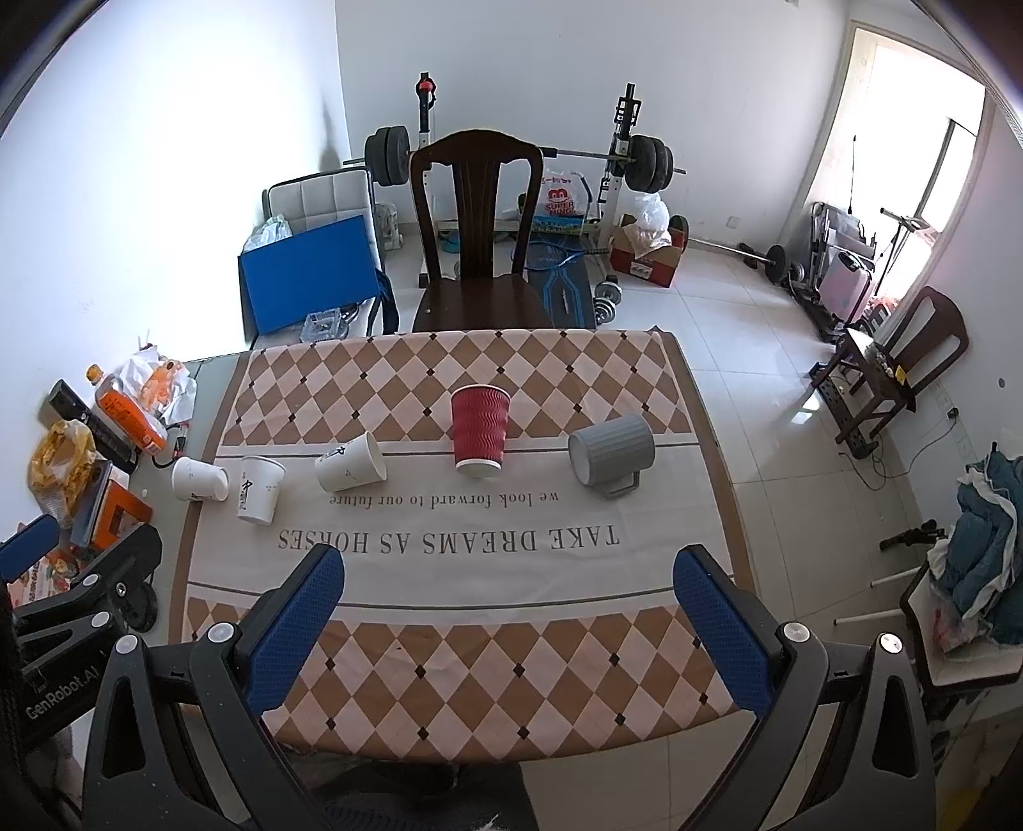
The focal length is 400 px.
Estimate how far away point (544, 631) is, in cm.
44.7
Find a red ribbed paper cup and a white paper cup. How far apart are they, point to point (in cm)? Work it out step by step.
Red ribbed paper cup: pixel (480, 430), depth ≈ 52.4 cm
White paper cup: pixel (350, 470), depth ≈ 49.9 cm
Gap in the image plane ≈ 18.3 cm
Depth gap = 52.4 − 49.9 = 2.5 cm
Total distance = √(gap in the image plane² + depth gap²) = √(18.3² + 2.5²) = 18.5 cm
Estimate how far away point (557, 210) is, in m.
1.828
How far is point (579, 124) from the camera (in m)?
1.663
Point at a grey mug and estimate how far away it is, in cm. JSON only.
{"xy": [611, 456], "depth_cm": 50.7}
